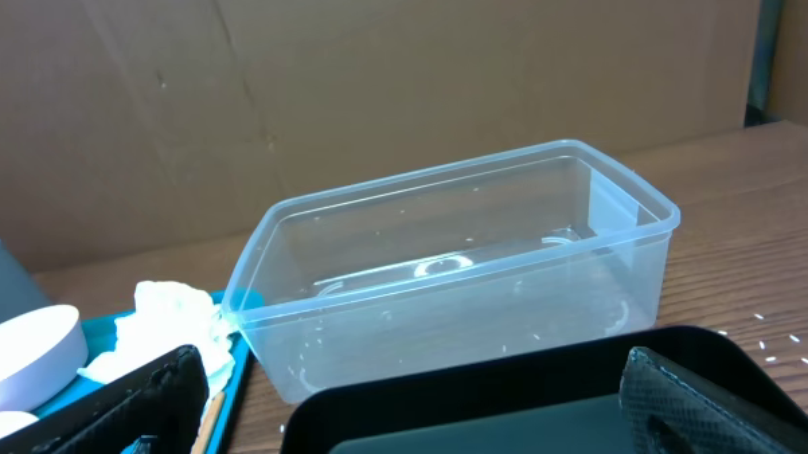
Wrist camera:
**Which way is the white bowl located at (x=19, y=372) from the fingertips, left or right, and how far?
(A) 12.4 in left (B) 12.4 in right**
A

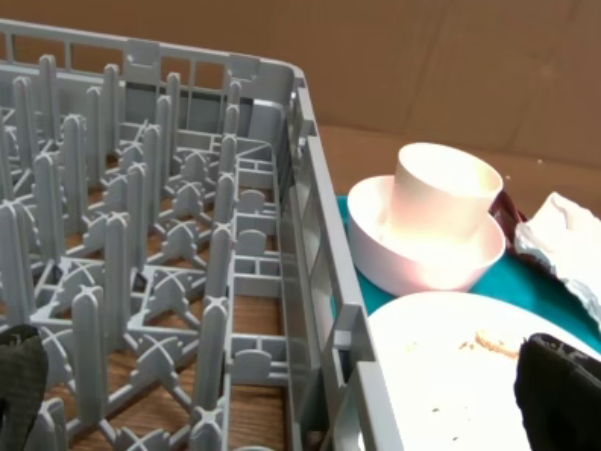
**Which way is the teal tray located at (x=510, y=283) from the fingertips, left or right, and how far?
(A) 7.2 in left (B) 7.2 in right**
B

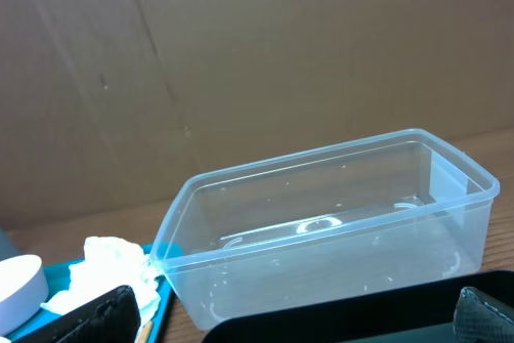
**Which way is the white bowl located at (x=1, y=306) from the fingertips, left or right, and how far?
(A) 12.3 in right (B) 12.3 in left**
B

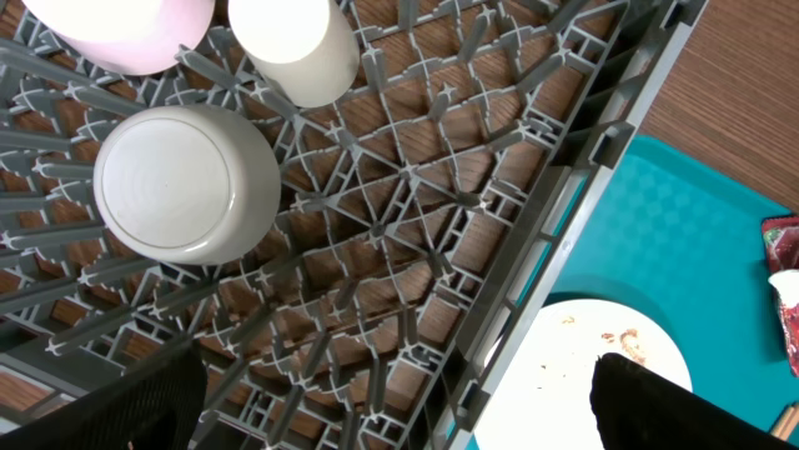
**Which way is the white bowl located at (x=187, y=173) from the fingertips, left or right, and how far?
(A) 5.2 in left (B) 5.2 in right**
A

